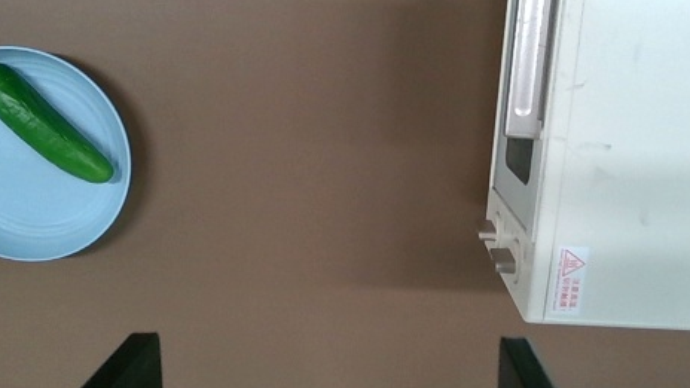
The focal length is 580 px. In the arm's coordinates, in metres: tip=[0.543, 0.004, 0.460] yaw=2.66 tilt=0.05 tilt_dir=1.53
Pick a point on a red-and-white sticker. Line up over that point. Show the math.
Red-and-white sticker: pixel (570, 283)
Going straight down, the gripper lands at: (360, 115)
Offset right in the image ≈ 0.158 m
Offset up in the image ≈ -0.105 m
Image right, in the arm's axes = (cos(yaw), sin(yaw)) = (cos(2.66), sin(2.66)) = (-0.886, 0.463)
Image up, in the arm's axes = (-sin(yaw), cos(yaw)) = (-0.463, -0.886)
Move = offset right * image right + offset up * image up = 0.158 * (-0.886, 0.463) + (-0.105) * (-0.463, -0.886) = (-0.091, 0.166) m
Target = tip + move = (0.543, 0.004) + (-0.091, 0.166) = (0.452, 0.170) m
Distance to move = sqrt((-0.091)^2 + 0.166^2) = 0.189 m
Lined up before the move (within 0.02 m)? 0.189 >= 0.02, so no
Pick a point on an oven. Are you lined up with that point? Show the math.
Oven: pixel (684, 79)
Going straight down, the gripper lands at: (360, 115)
Offset right in the image ≈ 0.232 m
Offset up in the image ≈ 0.048 m
Image right, in the arm's axes = (cos(yaw), sin(yaw)) = (cos(2.66), sin(2.66)) = (-0.886, 0.463)
Image up, in the arm's axes = (-sin(yaw), cos(yaw)) = (-0.463, -0.886)
Move = offset right * image right + offset up * image up = 0.232 * (-0.886, 0.463) + 0.048 * (-0.463, -0.886) = (-0.228, 0.065) m
Target = tip + move = (0.543, 0.004) + (-0.228, 0.065) = (0.315, 0.069) m
Distance to move = sqrt((-0.228)^2 + 0.065^2) = 0.237 m
Lined up (within 0.02 m)? 0.237 >= 0.02, so no
